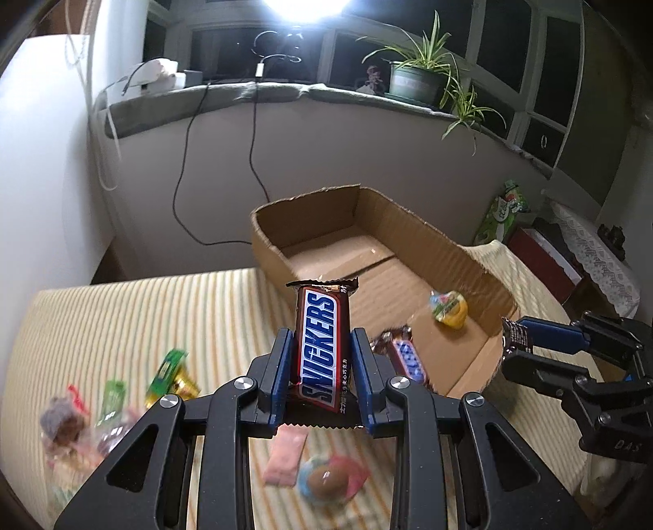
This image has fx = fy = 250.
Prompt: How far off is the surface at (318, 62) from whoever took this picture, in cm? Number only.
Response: 91

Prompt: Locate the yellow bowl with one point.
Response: yellow bowl not found

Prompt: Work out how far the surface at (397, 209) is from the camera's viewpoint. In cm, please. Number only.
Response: 30

